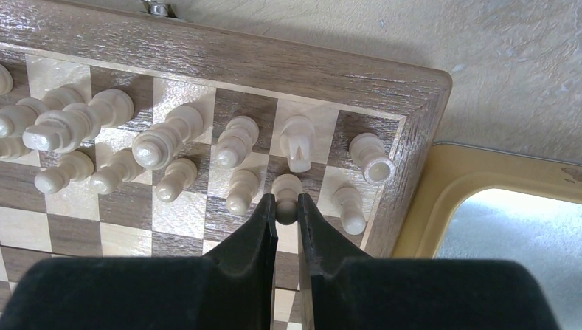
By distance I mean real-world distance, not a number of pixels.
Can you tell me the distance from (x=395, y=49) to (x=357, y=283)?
0.527 ft

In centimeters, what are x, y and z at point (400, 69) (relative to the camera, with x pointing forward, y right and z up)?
(15.2, 5.2, 4.5)

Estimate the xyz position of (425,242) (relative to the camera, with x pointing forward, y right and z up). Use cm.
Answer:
(16.0, 6.8, -3.9)

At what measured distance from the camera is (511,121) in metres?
0.186

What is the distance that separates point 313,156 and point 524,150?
132 millimetres

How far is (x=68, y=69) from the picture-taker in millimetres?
153

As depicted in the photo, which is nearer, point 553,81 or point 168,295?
point 168,295

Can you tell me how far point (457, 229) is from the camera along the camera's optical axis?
20.7 centimetres

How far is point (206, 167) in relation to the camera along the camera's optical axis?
0.565ft

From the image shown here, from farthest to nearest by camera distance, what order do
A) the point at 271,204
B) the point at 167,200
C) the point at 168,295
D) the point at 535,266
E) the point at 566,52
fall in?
the point at 535,266, the point at 566,52, the point at 167,200, the point at 271,204, the point at 168,295

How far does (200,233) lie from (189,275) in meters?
0.160

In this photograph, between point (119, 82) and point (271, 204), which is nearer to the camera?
point (271, 204)

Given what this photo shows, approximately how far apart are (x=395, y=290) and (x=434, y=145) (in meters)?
0.177

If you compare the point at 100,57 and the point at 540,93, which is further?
the point at 540,93

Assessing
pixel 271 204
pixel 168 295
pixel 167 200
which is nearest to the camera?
pixel 168 295

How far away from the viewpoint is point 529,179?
0.149 meters

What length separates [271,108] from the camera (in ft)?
0.524

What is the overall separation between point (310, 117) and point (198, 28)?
0.067 meters

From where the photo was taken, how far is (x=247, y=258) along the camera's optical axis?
75mm

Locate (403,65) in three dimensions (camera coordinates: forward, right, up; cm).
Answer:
(15.2, 5.3, 4.7)

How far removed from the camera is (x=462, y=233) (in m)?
0.208

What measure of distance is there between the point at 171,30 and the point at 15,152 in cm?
10.3

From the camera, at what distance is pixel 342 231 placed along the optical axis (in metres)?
0.186
